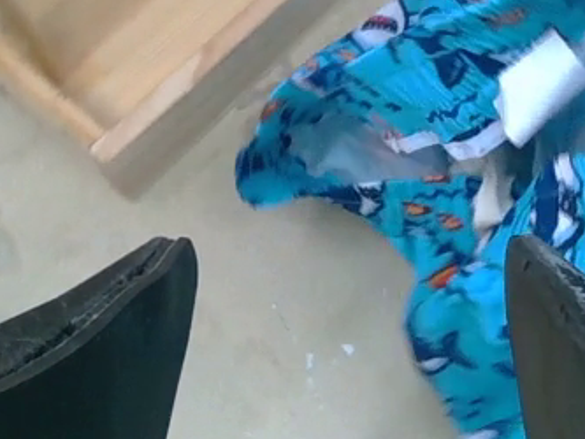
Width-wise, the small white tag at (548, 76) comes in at 2 centimeters.
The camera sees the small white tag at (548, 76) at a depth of 23 centimeters.
